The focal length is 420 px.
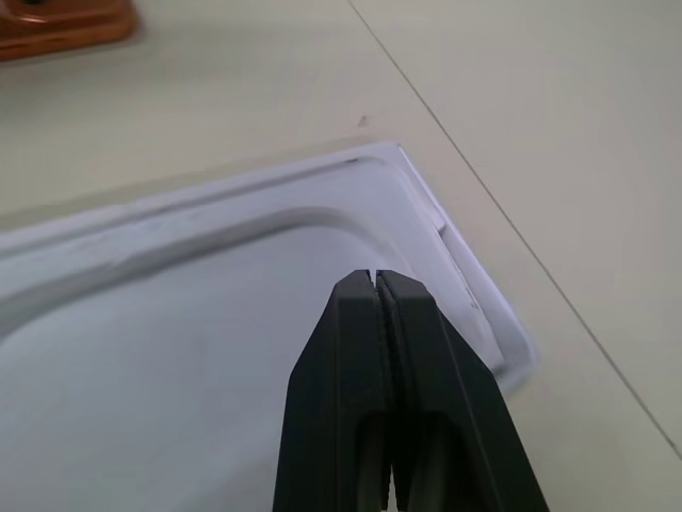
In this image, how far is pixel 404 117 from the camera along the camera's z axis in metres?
0.205

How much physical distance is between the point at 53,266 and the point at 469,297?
12.4 cm

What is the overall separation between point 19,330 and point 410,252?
0.114 metres

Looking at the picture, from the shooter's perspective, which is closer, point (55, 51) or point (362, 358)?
point (362, 358)

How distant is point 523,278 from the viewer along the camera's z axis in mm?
173

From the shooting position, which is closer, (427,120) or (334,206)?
(334,206)

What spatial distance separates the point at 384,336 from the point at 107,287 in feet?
0.275

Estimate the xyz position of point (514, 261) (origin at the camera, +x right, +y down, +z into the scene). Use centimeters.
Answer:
(7.5, 0.3, 17.7)

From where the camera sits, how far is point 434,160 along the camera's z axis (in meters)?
0.196

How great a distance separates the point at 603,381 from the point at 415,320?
0.433 ft

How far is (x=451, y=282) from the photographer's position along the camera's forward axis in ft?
0.451

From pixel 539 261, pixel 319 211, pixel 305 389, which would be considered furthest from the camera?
pixel 539 261

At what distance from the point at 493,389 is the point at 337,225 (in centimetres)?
8.4

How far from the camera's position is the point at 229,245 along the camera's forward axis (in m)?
0.122

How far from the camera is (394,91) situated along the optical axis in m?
0.214

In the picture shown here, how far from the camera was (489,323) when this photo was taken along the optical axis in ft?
0.487

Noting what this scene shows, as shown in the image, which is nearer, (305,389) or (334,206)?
(305,389)

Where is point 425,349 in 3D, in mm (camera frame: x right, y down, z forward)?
(14, 14, 65)

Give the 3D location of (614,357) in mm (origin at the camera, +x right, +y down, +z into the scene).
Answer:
(113, 41, 168)

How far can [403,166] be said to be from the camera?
0.547ft

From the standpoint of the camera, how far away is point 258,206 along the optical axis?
0.133 meters

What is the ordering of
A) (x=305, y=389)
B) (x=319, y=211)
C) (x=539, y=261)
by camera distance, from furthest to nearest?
(x=539, y=261)
(x=319, y=211)
(x=305, y=389)

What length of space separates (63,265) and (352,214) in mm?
86
